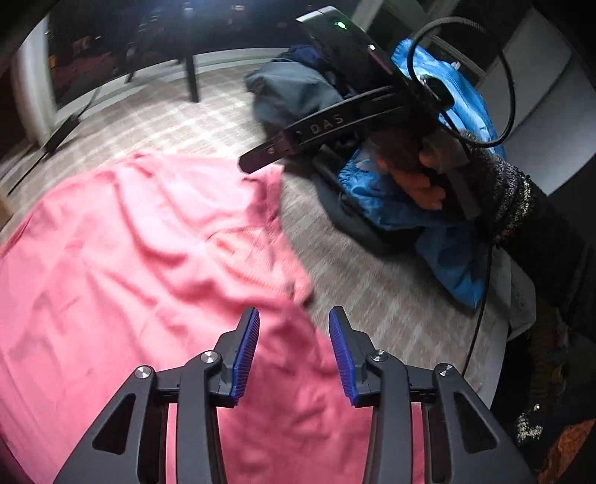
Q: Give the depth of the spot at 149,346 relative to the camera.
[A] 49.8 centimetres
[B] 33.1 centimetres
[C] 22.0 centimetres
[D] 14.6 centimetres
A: D
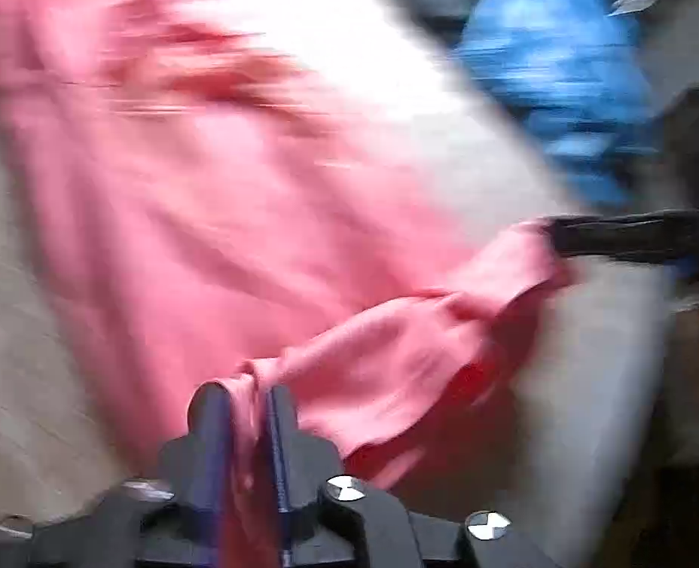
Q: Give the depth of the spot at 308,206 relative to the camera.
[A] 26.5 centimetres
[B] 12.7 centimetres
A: A
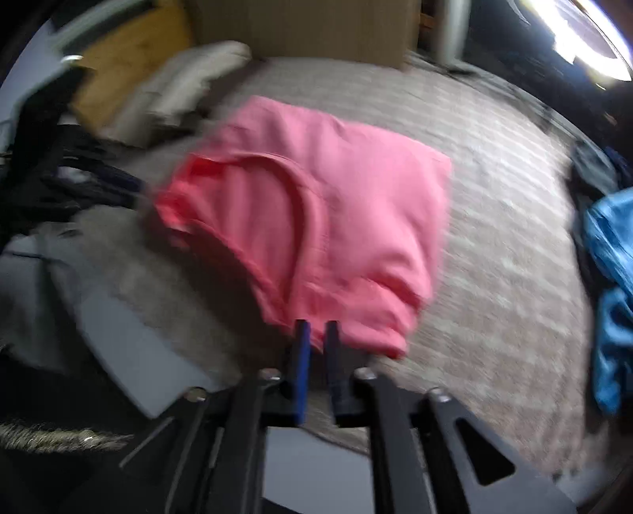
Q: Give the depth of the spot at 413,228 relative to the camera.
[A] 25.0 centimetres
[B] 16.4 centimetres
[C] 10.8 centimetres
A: B
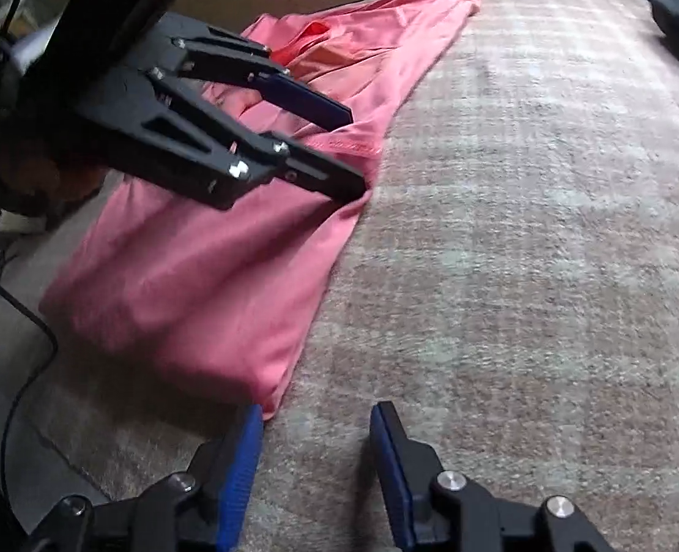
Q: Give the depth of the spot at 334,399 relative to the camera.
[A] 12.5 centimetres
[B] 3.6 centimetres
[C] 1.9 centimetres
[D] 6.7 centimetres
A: A
